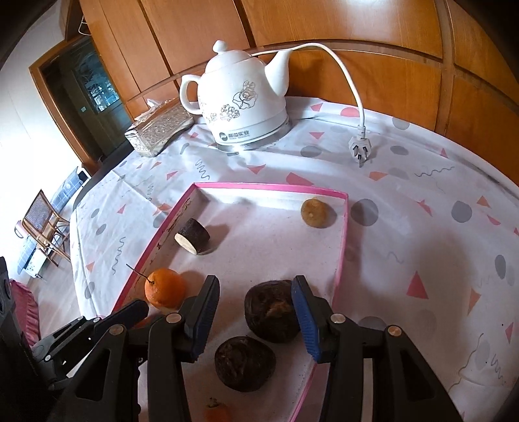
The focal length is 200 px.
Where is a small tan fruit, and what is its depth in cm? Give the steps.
Pixel: (313, 212)
Opposite edges: (301, 206), (327, 219)
Span in the image = sqrt((327 - 301)^2 + (219 - 206)^2) = 29 px
Actual span ≈ 2.7 cm
Depth = focal length * actual span / span in the image = 200 * 2.7 / 29 = 18.6 cm
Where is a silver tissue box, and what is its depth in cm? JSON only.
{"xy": [158, 128], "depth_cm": 42.0}
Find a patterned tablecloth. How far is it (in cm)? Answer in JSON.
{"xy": [421, 227], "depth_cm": 15.1}
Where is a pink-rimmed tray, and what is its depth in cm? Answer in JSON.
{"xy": [342, 246], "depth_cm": 13.9}
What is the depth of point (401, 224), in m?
0.159
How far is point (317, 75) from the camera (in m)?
0.285
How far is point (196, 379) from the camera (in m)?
0.125
